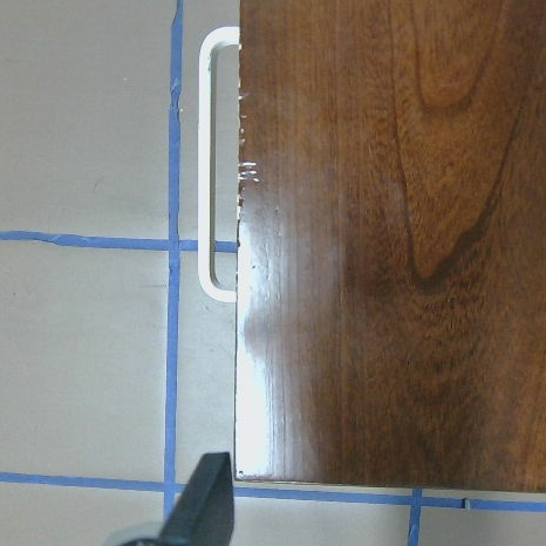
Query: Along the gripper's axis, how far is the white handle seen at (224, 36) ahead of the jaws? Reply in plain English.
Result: Depth-wise, along the approach, the white handle seen at (224, 36) lies in front of the fingers by 18.2 centimeters.
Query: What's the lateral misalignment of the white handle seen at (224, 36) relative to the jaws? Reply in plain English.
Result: The lateral offset of the white handle seen at (224, 36) from the gripper fingertips is 8.9 centimeters to the left.
